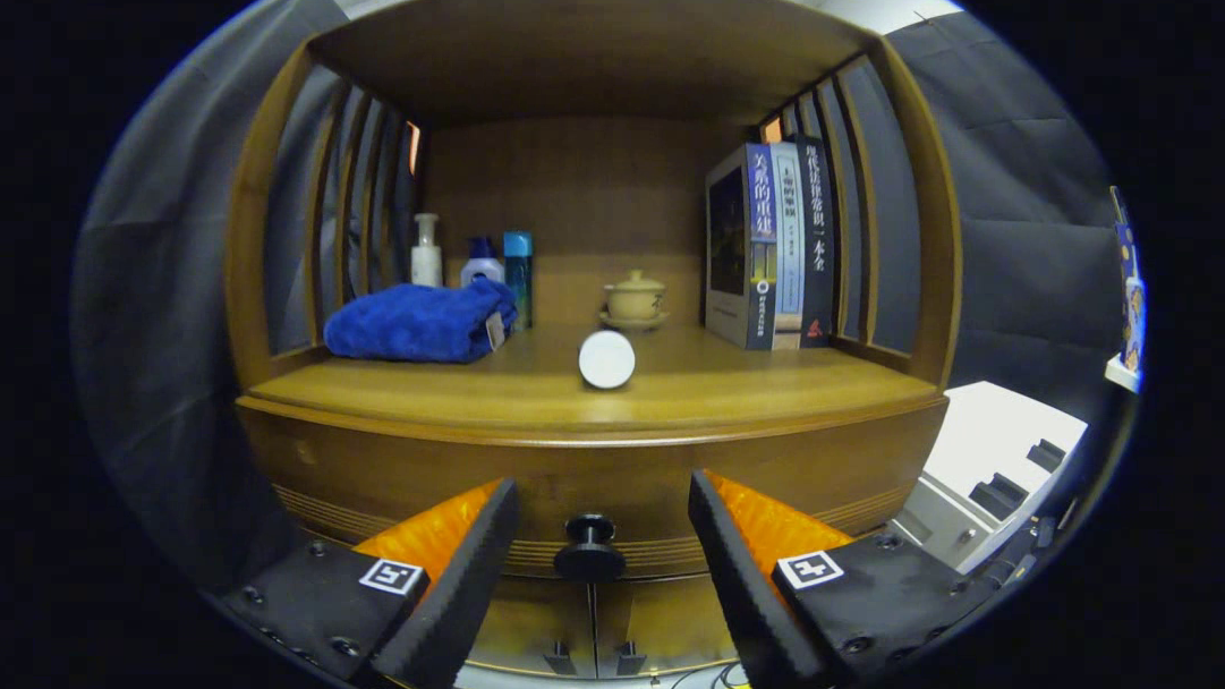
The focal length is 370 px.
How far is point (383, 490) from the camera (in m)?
0.20
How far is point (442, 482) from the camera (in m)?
0.20
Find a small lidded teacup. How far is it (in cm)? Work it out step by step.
Pixel: (635, 297)
Endpoints: (603, 301), (663, 301)
Apparent size = 663 - 603 = 60 px
Actual size ~ 9.2 cm
Distance = focal length * actual size / apparent size = 370 * 9.2 / 60 = 56.7 cm
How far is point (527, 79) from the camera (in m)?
0.42
